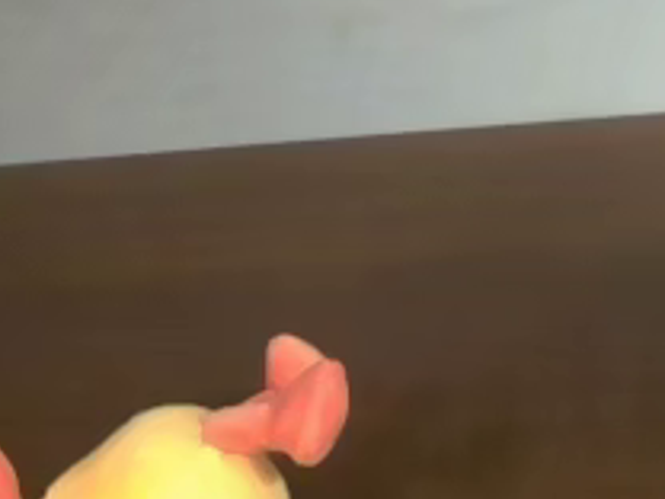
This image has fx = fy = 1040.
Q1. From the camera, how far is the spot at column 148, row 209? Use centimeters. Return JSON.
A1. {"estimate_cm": 58.0}

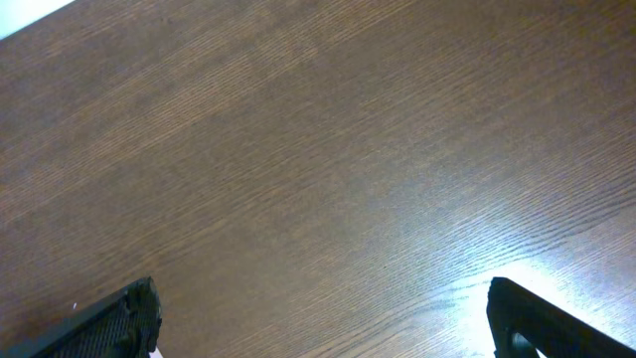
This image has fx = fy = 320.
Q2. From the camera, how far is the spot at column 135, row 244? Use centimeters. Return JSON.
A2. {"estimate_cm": 30.2}

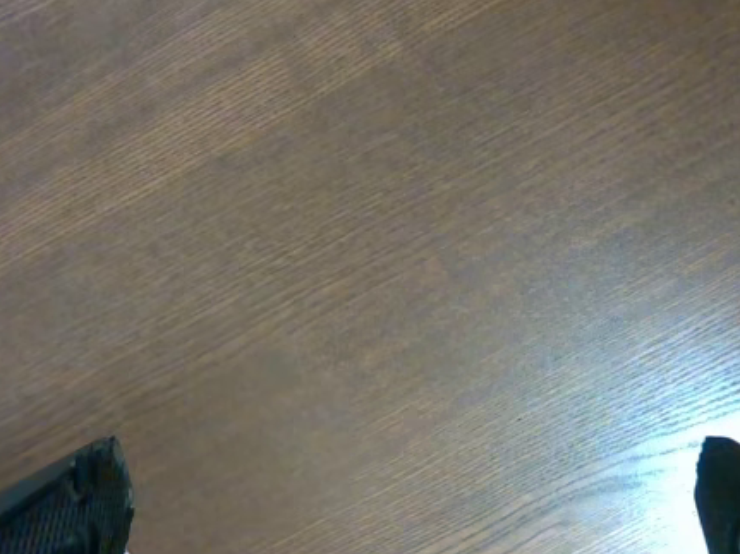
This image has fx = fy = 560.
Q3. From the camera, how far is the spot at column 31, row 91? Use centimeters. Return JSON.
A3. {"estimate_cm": 30.3}

